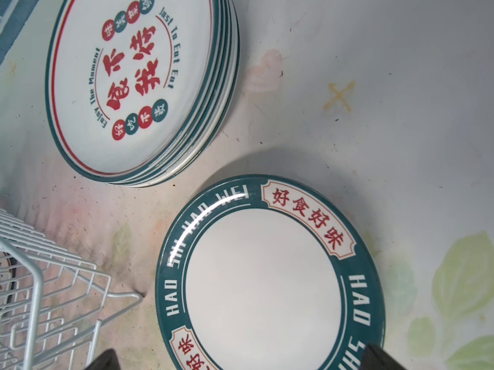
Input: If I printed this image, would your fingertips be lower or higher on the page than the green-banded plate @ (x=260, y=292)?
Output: lower
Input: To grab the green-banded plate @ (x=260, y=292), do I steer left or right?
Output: right
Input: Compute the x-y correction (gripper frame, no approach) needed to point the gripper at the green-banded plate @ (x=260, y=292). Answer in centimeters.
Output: 2.1 to the right; 5.3 down
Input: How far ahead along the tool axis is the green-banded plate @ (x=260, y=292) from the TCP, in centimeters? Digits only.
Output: 9.3
